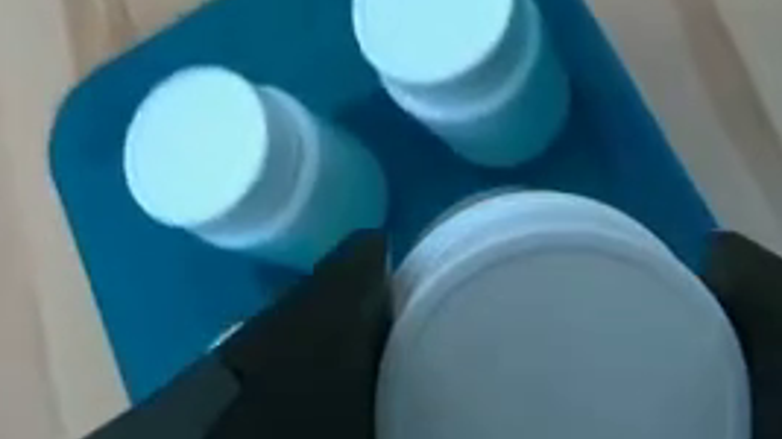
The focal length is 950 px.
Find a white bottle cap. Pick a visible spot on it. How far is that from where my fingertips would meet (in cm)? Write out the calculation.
Where the fingertips would meet: pixel (550, 275), depth ≈ 11.0 cm
White bottle cap: pixel (560, 387), depth ≈ 8.5 cm
Ahead = object depth - fingertip depth = 8.5 - 11.0 = -2.5 cm
Right of the fingertips ≈ -0.1 cm
Down from the fingertips ≈ 0.6 cm
Distance = √(ahead² + right² + down²) = √((-2.5)² + (-0.1)² + 0.6²) = 2.6 cm
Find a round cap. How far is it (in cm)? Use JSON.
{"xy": [432, 7], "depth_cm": 19.7}
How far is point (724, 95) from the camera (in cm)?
25.0
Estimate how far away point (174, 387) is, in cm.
6.9
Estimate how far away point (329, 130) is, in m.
0.23
